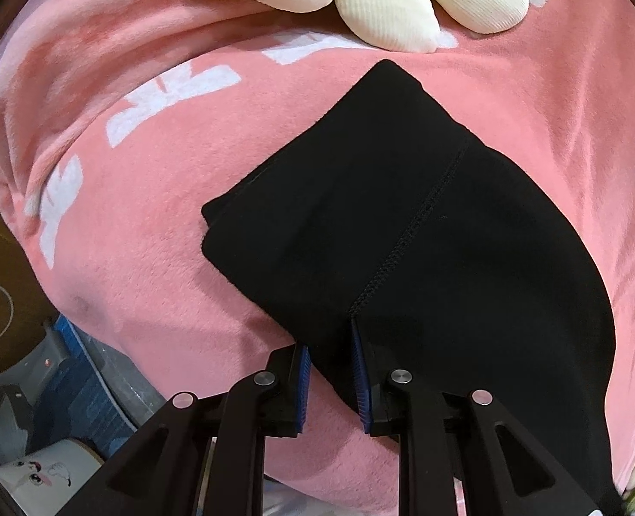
**Question:** For the log: distance between the point @ (413, 212) and the spot at pixel (294, 252)? I need it in cm.
**Answer:** 6.5

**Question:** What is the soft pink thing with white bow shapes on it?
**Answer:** A blanket

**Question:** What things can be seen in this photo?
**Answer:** A black piece of clothing or cloth, a pink blanket with white bow shapes, part of a cream-coloured soft object, a white container with a drawing on it, and some grey and blue items at the lower left.

**Question:** Estimate the camera's range to the point @ (413, 212). I need it in cm.
**Answer:** 13.2

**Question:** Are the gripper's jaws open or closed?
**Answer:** The jaws are open, with a gap between their tips.

**Question:** please estimate depth for the spot at pixel (347, 281)
I need it in cm.
**Answer:** 12.1

